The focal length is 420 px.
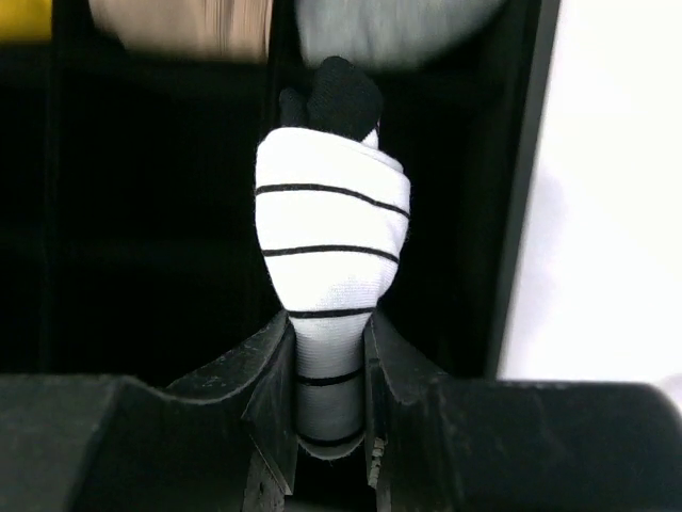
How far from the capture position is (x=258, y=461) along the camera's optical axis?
6.9cm

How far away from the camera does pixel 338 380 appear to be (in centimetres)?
11.5

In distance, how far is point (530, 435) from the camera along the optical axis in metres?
0.03

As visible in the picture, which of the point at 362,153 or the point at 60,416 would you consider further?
the point at 362,153

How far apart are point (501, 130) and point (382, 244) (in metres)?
0.06

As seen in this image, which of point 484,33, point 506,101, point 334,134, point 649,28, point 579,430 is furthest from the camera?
point 649,28

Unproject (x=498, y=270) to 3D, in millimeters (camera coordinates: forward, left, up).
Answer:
(130, -46, -5)

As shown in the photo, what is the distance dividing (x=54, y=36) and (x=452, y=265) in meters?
0.18

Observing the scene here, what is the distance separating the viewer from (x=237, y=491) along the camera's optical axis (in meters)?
0.06

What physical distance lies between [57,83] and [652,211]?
25.6cm

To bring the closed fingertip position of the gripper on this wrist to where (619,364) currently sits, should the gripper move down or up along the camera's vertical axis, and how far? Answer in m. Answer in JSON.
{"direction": "down", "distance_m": 0.035}

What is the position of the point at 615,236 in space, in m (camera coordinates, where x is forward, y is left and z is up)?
(0.192, -0.123, 0.008)

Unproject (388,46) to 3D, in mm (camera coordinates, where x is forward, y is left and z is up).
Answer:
(154, -14, 77)

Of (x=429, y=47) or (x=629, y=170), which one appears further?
(x=629, y=170)

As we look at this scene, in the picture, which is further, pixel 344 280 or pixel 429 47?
pixel 429 47

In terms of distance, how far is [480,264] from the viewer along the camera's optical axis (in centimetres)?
14.8

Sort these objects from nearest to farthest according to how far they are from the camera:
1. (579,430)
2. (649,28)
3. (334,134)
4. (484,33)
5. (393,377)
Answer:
(579,430), (393,377), (334,134), (484,33), (649,28)

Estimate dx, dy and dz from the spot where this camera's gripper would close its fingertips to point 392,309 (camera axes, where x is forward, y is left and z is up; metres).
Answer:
(0.036, -0.024, -0.006)

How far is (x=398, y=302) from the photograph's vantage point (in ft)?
0.61

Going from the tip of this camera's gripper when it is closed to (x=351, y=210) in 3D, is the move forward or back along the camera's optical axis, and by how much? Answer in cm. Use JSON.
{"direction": "back", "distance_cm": 4.1}

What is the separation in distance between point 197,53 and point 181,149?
0.163 ft

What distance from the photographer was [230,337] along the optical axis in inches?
8.44

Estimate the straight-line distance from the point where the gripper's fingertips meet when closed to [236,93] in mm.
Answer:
88

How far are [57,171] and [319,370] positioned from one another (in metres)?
0.14

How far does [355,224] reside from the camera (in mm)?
108

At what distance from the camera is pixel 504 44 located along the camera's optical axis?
13.9 cm

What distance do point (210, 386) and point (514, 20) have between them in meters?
0.14
